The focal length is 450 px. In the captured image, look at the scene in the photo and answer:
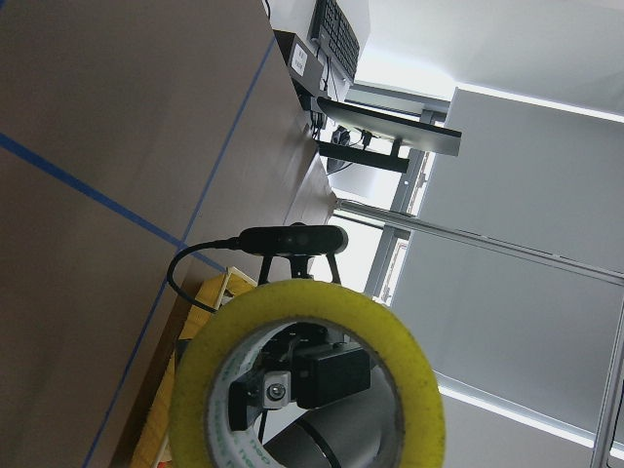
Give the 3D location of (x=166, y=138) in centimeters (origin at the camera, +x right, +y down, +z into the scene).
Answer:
(-19.7, -13.1, 61.1)

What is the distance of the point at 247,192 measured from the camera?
90.3cm

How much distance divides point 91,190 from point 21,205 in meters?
0.088

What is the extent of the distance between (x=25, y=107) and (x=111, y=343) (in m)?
0.344

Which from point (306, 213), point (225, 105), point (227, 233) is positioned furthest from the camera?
point (306, 213)

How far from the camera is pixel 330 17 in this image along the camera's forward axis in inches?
50.85

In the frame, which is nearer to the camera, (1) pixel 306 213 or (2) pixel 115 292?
(2) pixel 115 292

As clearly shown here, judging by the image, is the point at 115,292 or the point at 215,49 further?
the point at 215,49

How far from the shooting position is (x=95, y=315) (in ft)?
1.880

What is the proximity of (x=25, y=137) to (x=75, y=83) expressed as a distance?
0.076 meters

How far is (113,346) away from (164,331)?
0.402ft

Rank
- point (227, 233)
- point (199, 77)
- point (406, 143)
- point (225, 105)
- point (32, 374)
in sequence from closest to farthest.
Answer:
1. point (32, 374)
2. point (199, 77)
3. point (225, 105)
4. point (227, 233)
5. point (406, 143)

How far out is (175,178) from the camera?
65.9 cm

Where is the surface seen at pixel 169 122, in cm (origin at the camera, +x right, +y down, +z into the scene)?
(-19.2, -15.2, 60.8)

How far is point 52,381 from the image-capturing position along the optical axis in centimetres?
53.2

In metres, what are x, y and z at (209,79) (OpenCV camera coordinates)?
(-0.151, -0.230, 0.667)

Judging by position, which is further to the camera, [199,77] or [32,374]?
[199,77]

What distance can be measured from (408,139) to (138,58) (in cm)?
74.9

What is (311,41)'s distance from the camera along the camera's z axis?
4.076ft

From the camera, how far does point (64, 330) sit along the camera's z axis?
529mm

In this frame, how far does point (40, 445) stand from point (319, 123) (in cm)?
95.3

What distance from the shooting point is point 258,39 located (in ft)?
2.544

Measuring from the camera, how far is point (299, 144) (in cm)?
111.4
